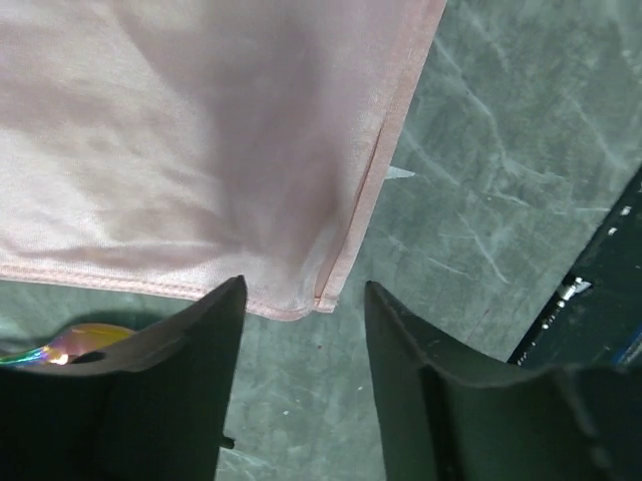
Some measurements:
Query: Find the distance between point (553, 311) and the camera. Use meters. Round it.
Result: About 0.21 m.
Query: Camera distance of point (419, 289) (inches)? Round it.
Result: About 8 in.
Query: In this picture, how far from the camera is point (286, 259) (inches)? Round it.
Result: About 7 in.
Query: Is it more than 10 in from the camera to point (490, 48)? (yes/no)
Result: No.
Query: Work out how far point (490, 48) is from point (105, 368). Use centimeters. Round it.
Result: About 16 cm.
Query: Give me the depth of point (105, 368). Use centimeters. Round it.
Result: About 7 cm.
